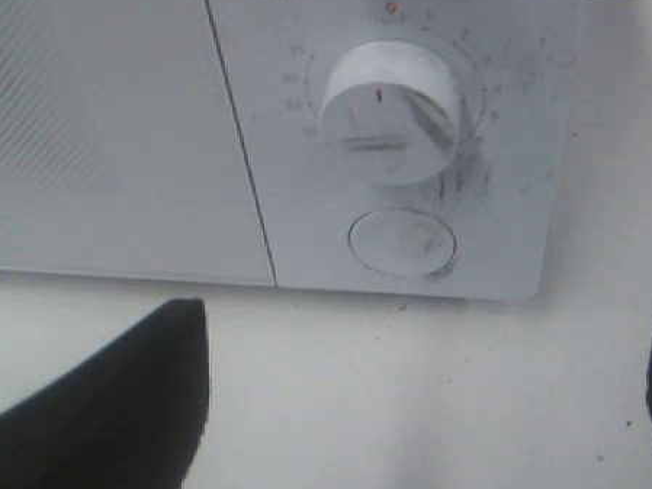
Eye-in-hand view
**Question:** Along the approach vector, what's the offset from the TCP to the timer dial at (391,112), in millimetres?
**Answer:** 72

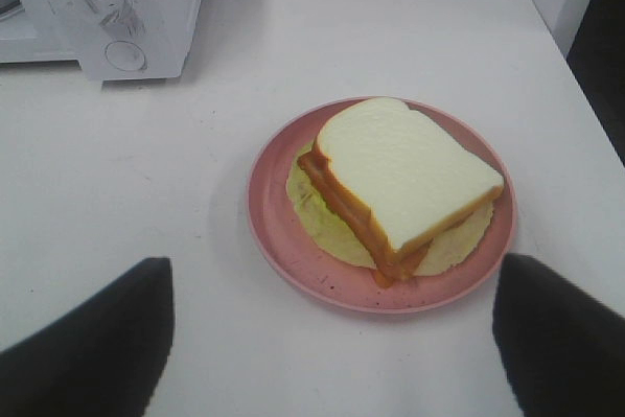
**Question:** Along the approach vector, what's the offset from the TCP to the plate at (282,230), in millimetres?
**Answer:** 264

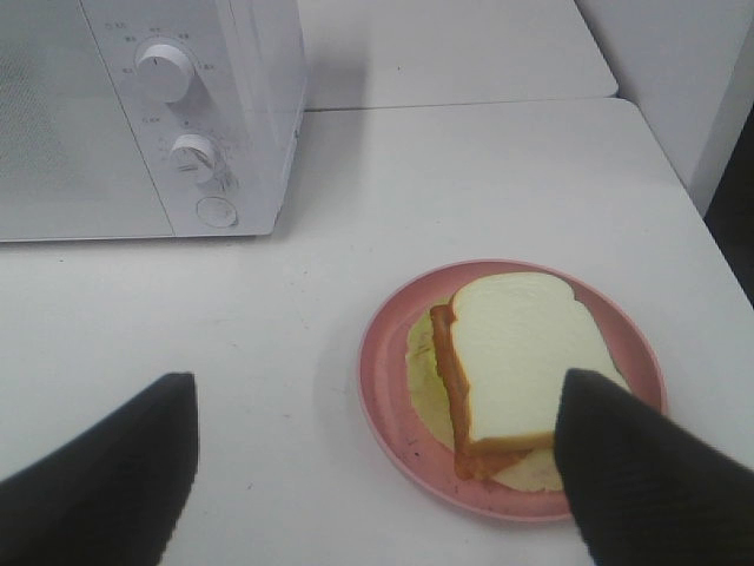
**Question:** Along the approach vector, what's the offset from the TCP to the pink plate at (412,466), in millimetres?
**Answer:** 214

